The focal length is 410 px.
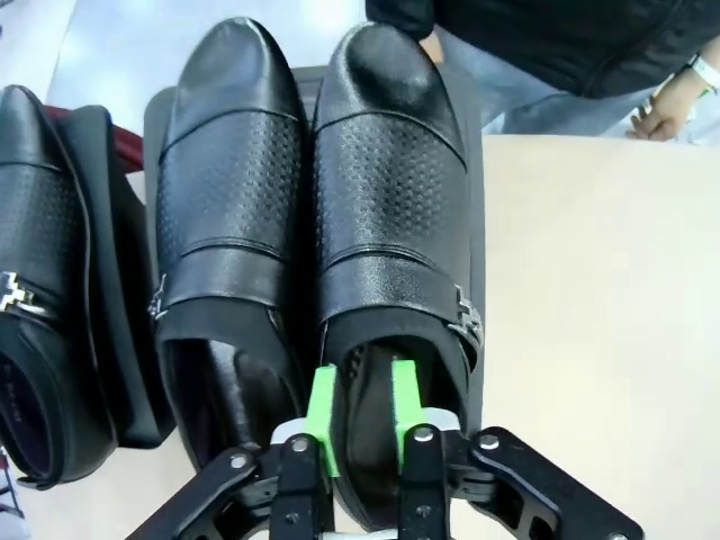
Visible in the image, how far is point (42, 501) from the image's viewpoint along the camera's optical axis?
0.310 m

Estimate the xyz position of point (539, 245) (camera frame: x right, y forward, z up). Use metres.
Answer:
(0.157, 0.338, 0.027)

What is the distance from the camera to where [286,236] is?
17.5cm

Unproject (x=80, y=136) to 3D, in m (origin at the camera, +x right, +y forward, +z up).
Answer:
(-0.190, 0.219, 0.095)

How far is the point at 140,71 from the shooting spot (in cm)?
126.0

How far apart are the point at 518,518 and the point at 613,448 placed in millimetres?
334

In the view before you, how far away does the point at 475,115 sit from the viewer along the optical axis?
0.753ft

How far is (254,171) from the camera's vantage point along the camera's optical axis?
0.575ft

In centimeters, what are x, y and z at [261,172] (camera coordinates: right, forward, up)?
(-4.5, 17.6, 4.7)

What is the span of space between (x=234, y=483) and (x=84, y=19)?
83.78 inches

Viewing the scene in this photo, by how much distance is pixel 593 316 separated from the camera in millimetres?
335

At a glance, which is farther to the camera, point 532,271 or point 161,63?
point 161,63

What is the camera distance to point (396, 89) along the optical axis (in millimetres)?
174

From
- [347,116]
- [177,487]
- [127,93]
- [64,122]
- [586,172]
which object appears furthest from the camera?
[127,93]

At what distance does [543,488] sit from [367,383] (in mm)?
76

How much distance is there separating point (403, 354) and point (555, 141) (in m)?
0.306

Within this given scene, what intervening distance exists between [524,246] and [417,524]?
0.997 ft

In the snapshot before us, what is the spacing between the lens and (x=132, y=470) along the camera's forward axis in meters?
0.318

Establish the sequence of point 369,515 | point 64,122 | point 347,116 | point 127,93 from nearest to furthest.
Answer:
1. point 369,515
2. point 347,116
3. point 64,122
4. point 127,93

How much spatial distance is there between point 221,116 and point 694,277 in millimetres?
465

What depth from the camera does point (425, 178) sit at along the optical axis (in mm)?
165

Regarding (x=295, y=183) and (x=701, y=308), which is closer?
(x=295, y=183)

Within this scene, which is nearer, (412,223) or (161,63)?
(412,223)
